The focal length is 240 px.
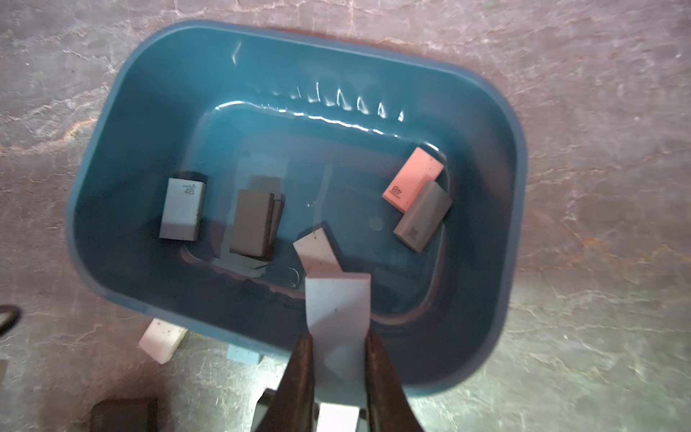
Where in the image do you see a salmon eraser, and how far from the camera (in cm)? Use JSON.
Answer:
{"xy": [411, 178], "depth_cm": 18.2}

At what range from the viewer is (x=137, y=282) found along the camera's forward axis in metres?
0.145

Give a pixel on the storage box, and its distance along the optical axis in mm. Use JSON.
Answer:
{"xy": [112, 123], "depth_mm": 150}

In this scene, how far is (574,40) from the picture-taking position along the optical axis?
7.96 inches

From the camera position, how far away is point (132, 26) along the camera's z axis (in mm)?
237

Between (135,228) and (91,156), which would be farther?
(135,228)

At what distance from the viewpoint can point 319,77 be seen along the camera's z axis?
0.167 m

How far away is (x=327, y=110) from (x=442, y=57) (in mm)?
110

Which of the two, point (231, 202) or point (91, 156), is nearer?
point (91, 156)

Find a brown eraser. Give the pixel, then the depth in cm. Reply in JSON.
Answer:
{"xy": [250, 224], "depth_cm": 17.5}

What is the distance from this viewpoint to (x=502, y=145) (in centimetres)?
13.6

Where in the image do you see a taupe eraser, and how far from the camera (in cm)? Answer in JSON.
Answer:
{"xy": [423, 216], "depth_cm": 17.1}

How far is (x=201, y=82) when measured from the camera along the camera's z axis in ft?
0.609

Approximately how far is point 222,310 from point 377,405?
11.0 centimetres

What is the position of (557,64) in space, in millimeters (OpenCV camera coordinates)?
(180, -114, 200)

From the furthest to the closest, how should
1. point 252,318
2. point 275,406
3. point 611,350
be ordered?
1. point 611,350
2. point 252,318
3. point 275,406

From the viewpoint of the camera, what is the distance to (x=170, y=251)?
0.188 metres

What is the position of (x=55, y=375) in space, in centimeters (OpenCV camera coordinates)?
(-22.7, 12.2, 19.2)

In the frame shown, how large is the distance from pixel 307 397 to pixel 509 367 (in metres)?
0.169

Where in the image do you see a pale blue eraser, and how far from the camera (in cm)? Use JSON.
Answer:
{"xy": [337, 307], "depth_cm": 9.0}

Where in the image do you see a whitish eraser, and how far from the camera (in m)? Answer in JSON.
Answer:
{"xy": [318, 249], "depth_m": 0.179}

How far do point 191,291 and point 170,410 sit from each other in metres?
0.102

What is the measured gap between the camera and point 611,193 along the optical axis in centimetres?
18.2
